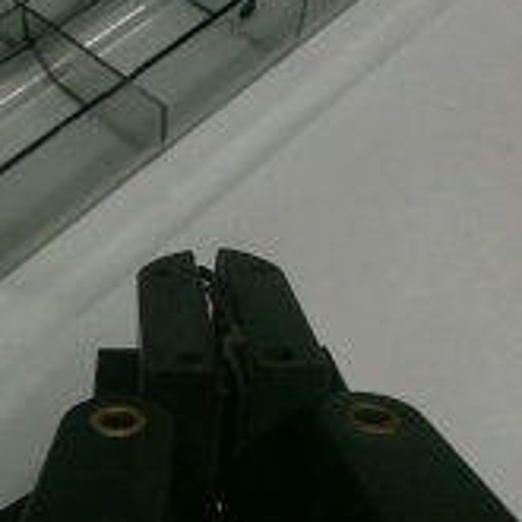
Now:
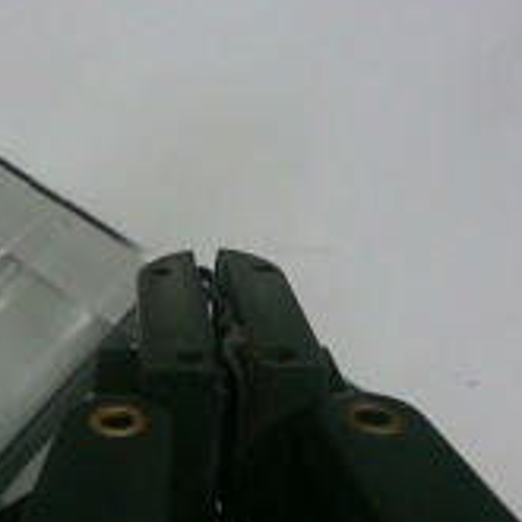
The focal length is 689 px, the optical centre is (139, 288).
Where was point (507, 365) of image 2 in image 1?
out of view
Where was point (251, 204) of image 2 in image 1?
out of view
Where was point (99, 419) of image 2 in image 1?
on the gripper
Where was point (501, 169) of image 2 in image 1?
out of view
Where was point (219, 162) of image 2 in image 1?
out of view
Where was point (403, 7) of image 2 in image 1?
out of view
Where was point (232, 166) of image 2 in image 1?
out of view
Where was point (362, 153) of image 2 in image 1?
out of view
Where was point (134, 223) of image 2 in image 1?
out of view
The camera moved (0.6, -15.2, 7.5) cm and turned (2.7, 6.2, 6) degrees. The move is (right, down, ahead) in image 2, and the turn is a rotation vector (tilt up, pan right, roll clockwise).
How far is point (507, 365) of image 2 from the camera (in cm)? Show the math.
Match in image 1: out of view, so can't triangulate
Estimated depth: about 19.5 cm
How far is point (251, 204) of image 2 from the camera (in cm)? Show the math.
Match in image 1: out of view, so can't triangulate
Estimated depth: about 22.5 cm
